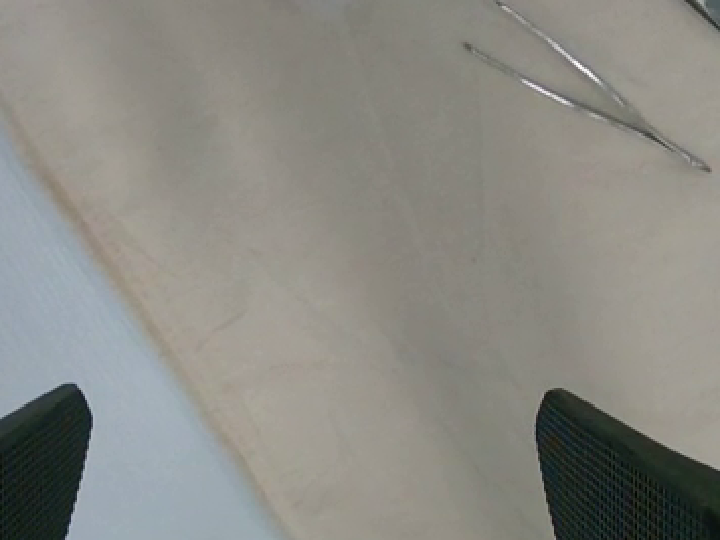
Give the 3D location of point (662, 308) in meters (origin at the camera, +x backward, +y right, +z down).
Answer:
(-0.314, 0.118, 0.015)

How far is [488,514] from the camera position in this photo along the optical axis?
34.7 centimetres

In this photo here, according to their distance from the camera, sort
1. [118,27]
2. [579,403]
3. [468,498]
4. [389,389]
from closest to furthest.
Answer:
[579,403], [118,27], [389,389], [468,498]

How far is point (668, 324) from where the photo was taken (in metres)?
0.317

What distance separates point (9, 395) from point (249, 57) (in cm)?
16.8

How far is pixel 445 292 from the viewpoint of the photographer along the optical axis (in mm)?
305

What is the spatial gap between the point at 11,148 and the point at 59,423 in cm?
17.8

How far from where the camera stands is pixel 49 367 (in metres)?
0.308

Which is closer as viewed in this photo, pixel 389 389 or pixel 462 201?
pixel 462 201

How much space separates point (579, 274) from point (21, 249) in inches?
8.32

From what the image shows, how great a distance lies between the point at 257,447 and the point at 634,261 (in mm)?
167

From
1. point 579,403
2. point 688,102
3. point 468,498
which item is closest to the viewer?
point 579,403

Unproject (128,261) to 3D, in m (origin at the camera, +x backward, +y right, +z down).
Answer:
(-0.292, -0.087, -0.003)

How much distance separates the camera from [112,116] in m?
0.271

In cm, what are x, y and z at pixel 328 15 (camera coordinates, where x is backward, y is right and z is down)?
(-26.4, -1.1, -8.5)

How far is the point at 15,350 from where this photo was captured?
0.998 feet

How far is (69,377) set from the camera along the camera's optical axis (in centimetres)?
31.0

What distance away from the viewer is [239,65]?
10.56 inches

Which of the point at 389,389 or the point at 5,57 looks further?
the point at 389,389

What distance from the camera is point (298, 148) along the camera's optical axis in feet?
0.920

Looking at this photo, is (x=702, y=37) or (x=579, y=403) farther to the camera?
(x=702, y=37)

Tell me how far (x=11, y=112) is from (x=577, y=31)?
0.643 feet

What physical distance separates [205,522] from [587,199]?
0.686 feet
